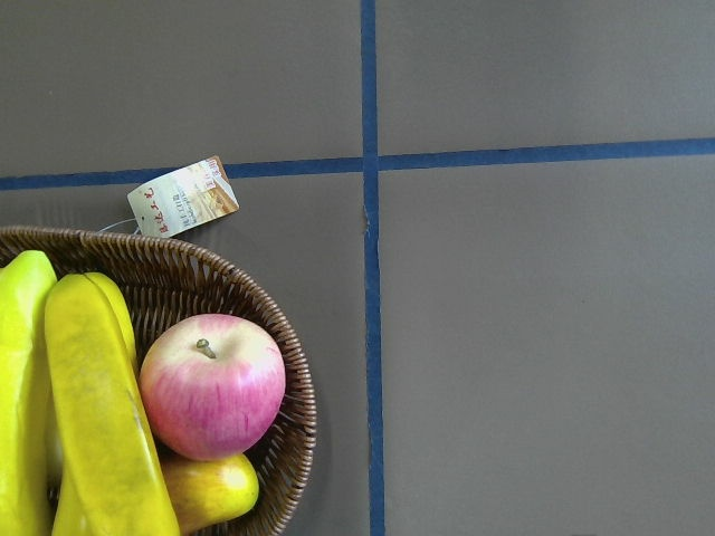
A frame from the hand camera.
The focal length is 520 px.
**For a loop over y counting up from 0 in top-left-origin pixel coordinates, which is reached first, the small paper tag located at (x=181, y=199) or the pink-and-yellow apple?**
the small paper tag

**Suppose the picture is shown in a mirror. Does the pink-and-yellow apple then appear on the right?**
yes

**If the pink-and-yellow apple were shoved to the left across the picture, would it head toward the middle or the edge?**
the edge

